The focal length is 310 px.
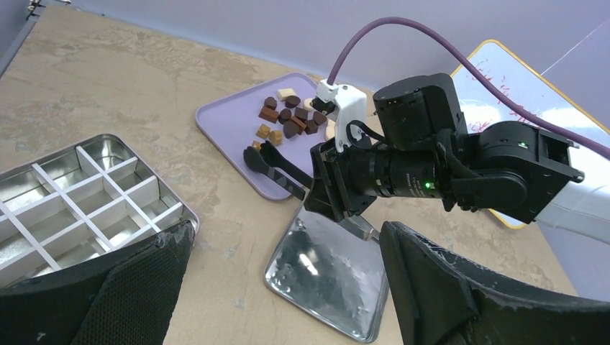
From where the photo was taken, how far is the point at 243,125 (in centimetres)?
56.3

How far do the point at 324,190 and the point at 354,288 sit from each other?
17.7 cm

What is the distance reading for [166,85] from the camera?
0.545 m

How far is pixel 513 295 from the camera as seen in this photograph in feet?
0.215

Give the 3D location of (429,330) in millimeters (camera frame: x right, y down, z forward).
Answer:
(40, 51, 102)

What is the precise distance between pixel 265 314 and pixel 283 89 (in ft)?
1.429

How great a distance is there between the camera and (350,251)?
0.504 meters

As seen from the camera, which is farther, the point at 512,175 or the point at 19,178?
the point at 19,178

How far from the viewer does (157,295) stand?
0.111 m

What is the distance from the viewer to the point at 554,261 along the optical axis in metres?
0.729

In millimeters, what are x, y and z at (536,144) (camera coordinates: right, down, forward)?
(187, -26, 251)

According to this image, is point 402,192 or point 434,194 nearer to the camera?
point 434,194

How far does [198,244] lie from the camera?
16.47 inches

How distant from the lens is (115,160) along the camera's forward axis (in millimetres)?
405

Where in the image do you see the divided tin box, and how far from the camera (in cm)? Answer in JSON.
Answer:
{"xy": [78, 198], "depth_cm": 35.9}

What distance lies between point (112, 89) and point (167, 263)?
0.493 metres

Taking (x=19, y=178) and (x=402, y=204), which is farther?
(x=402, y=204)

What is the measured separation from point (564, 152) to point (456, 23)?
0.577 metres
